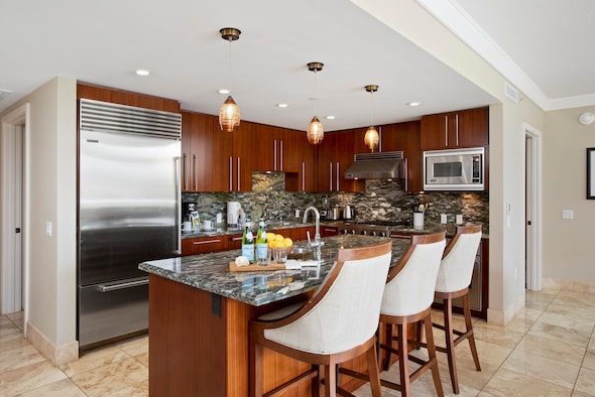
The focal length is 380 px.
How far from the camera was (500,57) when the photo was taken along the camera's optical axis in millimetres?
3493

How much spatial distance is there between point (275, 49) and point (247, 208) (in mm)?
3344

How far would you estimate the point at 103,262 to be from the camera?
335cm

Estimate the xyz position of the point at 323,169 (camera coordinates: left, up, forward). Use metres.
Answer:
(-0.41, 0.46, 6.02)

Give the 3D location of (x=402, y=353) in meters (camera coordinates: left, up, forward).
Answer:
(-0.61, -0.90, 2.20)

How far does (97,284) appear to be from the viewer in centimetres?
333

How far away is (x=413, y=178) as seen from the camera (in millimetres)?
4946

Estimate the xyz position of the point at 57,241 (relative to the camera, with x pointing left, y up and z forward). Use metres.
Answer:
(1.93, -0.34, 3.09)

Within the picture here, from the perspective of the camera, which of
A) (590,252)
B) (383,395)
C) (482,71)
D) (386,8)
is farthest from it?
(590,252)

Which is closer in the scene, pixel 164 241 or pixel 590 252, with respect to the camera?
pixel 164 241

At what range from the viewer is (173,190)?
3807 mm

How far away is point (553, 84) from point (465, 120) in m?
1.20

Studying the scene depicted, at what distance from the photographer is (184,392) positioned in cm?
208

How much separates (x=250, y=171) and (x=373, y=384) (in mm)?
3585

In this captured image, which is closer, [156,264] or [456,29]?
[156,264]

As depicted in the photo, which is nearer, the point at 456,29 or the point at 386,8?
the point at 386,8

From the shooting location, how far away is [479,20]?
2804mm

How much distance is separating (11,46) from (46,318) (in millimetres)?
2180

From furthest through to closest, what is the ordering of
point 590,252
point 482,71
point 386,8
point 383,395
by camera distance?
point 590,252, point 482,71, point 383,395, point 386,8

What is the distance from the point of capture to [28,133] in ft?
11.6

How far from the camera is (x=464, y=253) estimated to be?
2629mm

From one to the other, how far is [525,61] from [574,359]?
2741 millimetres

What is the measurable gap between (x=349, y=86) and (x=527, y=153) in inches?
130
